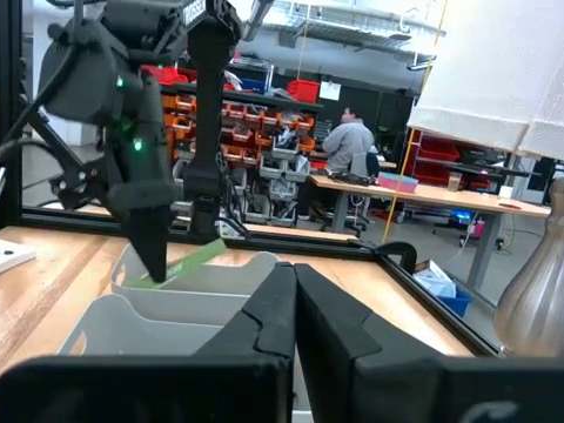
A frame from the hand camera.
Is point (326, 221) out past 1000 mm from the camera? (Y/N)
Y.
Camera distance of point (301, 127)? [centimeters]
Somewhere near 237.2 cm.
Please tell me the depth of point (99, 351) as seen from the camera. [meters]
Looks like 0.335 m.
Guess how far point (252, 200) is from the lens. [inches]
99.6 in or so.
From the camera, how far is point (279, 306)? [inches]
The depth is 3.0 in.
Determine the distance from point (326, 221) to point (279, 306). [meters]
Straight line: 2.914 m.
